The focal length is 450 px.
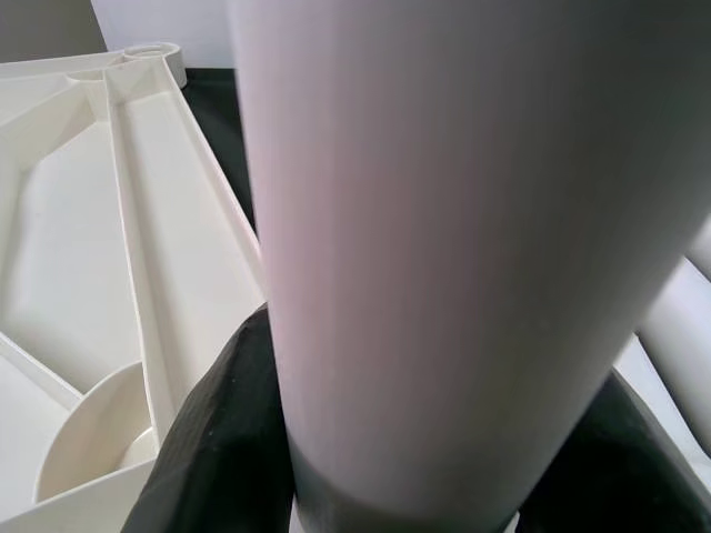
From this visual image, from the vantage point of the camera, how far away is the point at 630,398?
0.214ft

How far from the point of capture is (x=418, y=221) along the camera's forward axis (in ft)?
0.155

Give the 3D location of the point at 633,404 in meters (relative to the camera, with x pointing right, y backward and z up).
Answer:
(0.040, -0.065, -0.021)

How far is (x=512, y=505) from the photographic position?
62 millimetres

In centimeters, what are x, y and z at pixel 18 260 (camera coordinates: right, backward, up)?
(-16.4, -22.1, 0.0)

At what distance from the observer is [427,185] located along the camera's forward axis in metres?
0.045

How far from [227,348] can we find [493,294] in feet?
0.129

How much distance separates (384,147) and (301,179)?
0.010m

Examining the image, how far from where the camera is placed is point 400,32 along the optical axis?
0.136 ft

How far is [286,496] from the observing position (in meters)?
0.062

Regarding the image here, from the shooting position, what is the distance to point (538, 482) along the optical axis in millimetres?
63

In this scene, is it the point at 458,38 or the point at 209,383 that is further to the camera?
the point at 209,383

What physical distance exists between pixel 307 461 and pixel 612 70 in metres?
0.057

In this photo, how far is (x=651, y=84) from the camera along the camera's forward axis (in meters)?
0.041

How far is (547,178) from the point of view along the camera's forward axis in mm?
44

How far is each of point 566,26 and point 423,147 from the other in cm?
1.6

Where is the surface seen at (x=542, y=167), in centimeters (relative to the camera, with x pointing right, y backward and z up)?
(1.8, -4.4, 0.9)
